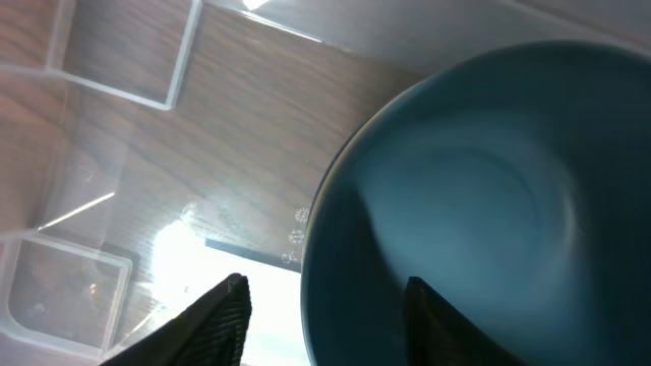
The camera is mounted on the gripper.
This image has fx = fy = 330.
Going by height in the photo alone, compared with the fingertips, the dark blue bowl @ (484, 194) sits higher.
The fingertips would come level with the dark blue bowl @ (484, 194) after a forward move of 11.0 centimetres.
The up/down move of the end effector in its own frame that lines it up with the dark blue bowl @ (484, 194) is 2.0 centimetres down.
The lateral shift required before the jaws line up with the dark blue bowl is 9.9 centimetres right.
